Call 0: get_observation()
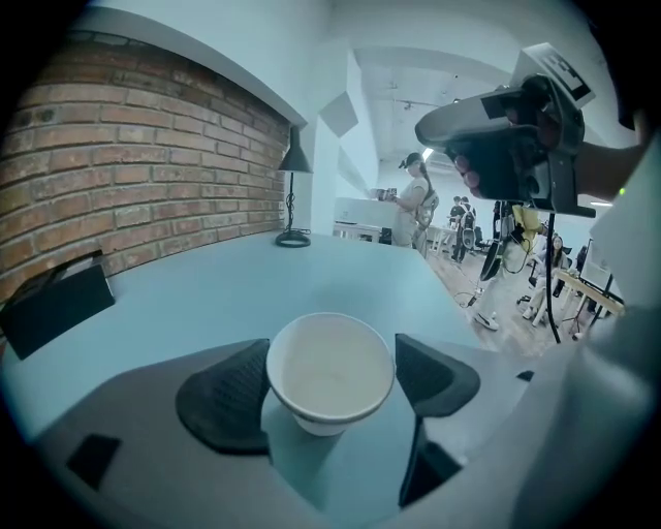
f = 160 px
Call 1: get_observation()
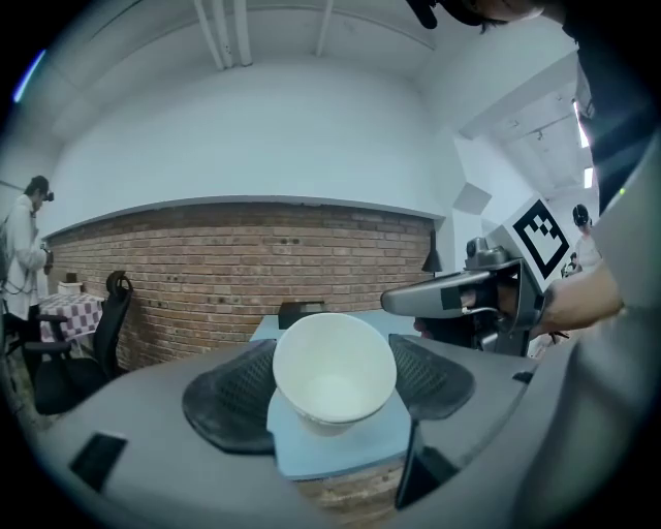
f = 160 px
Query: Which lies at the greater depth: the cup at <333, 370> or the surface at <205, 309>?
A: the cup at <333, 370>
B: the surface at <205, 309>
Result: B
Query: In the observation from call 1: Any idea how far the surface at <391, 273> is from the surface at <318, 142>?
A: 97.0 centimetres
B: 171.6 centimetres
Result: A
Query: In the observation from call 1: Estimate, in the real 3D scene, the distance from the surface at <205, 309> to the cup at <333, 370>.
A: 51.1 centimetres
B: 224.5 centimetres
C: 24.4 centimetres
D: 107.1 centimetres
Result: D
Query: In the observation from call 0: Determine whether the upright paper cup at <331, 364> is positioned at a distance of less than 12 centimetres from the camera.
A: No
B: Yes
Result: B
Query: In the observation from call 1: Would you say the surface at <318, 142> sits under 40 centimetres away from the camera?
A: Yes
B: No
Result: B
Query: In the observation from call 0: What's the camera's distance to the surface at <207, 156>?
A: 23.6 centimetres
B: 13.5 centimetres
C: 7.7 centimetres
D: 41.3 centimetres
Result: D
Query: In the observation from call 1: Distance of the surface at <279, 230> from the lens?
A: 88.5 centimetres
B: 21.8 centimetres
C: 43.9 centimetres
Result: A
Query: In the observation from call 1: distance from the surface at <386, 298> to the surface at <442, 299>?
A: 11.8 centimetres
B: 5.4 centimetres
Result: B
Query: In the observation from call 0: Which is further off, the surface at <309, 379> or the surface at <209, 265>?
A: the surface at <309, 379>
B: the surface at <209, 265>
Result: B
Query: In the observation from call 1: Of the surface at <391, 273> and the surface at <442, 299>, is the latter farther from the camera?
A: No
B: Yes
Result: A
